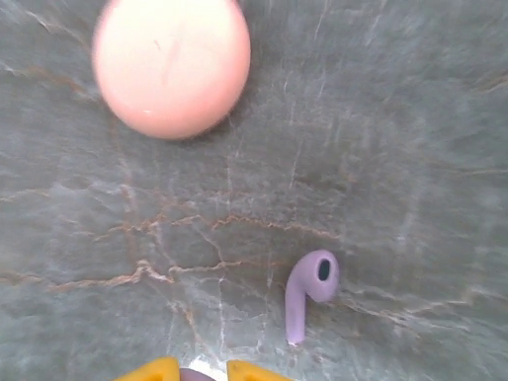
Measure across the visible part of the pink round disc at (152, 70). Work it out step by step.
Physical size: about 4.9 cm
Edge pixels: (93, 70), (249, 70)
Apparent size = 249 - 93 = 156 px
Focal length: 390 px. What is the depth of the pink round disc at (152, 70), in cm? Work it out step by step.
Depth = focal length * physical size / apparent size = 390 * 4.9 / 156 = 12.3 cm
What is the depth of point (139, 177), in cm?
13.8
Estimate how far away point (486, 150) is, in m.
0.110
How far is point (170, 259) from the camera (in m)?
0.138
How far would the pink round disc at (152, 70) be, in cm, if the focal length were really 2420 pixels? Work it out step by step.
Depth = focal length * physical size / apparent size = 2420 * 4.9 / 156 = 76.0 cm
